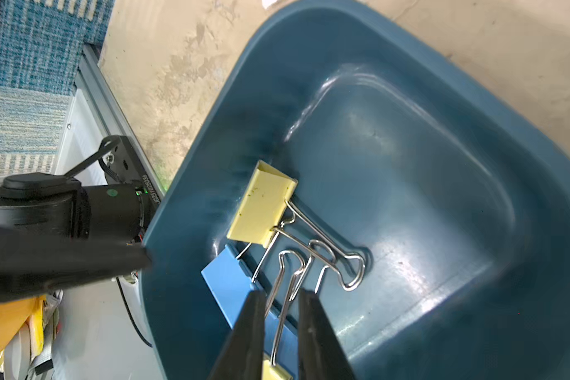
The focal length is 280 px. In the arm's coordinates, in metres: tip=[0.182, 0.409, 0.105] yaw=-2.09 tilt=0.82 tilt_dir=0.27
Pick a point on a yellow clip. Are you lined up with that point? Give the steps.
Yellow clip: pixel (270, 189)
Spot straight below the gripper: (375, 252)
Error right in the image: about -0.062 m
Error up in the image: about 0.034 m
Image right, in the arm's axes = (cos(yaw), sin(yaw)) = (cos(-2.09), sin(-2.09)) = (-0.496, -0.868)
Image up, in the arm's axes = (-sin(yaw), cos(yaw)) = (0.868, -0.496)
Move = error right * image right + error up * image up = -0.062 * (-0.496, -0.868) + 0.034 * (0.868, -0.496) = (0.060, 0.037) m
Goal = tip + move = (0.182, 0.409) + (0.060, 0.037) = (0.242, 0.446) m
Distance to move = sqrt(0.060^2 + 0.037^2) = 0.070 m
Lined up (within 0.02 m)? 0.070 >= 0.02, so no
